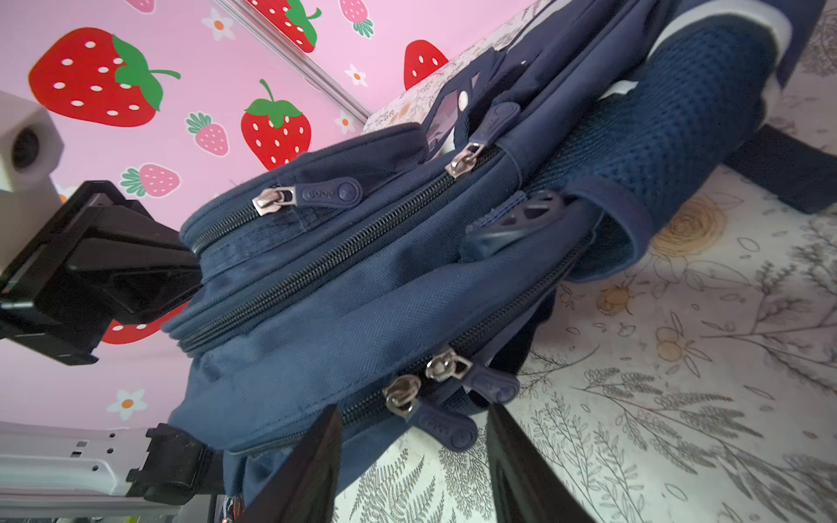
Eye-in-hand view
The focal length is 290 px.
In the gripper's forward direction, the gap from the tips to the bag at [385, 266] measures 6.0 centimetres.
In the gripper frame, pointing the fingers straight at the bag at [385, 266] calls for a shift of 1.2 centimetres to the left and 2.1 centimetres up.
